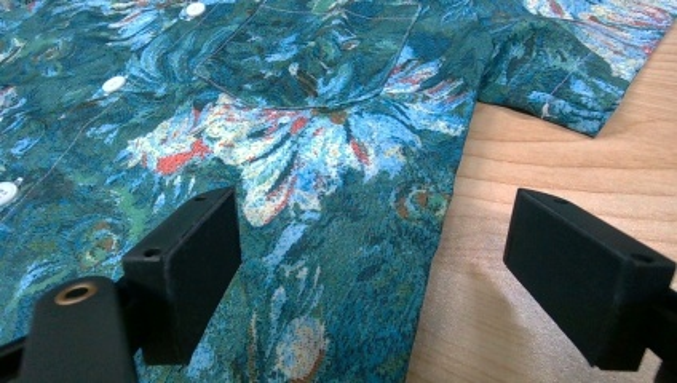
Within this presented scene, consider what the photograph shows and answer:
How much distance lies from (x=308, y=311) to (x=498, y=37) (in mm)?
148

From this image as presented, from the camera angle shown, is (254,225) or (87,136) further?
(87,136)

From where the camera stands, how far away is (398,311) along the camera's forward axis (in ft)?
0.31

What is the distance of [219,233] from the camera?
0.08 m

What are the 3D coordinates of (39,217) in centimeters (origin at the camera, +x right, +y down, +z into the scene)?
(-12.4, 1.0, 14.3)

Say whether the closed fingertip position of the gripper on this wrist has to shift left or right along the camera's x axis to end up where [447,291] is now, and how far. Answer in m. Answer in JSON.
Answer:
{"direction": "right", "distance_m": 0.026}

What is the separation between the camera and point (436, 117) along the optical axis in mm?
135

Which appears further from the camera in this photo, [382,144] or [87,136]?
[87,136]

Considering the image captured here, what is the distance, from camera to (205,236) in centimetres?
7.7

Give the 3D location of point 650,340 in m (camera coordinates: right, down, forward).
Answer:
(0.055, 0.026, 0.060)

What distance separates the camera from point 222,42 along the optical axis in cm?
19.9

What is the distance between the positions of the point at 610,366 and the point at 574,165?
84 mm

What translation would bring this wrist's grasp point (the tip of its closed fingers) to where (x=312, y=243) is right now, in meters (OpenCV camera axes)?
(-0.018, 0.009, 0.006)

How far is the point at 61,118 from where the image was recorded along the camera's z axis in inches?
7.00

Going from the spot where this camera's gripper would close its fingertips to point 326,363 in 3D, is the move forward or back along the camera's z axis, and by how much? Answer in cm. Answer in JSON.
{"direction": "back", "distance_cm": 1.9}

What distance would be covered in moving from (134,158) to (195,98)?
0.135 feet

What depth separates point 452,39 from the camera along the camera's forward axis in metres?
0.17

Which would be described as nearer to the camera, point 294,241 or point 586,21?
point 294,241

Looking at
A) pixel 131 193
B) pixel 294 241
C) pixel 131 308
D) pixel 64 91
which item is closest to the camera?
pixel 131 308

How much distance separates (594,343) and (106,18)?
0.31 meters

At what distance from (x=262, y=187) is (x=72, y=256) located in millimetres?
77

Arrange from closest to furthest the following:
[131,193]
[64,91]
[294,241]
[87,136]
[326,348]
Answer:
1. [326,348]
2. [294,241]
3. [131,193]
4. [87,136]
5. [64,91]

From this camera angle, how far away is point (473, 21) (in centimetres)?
17.0

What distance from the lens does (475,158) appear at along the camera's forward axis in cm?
13.5

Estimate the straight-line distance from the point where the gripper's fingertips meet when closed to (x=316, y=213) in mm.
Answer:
20

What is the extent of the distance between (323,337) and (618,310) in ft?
0.22

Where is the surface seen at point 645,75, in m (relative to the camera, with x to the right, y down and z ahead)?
(0.132, -0.050, 0.147)
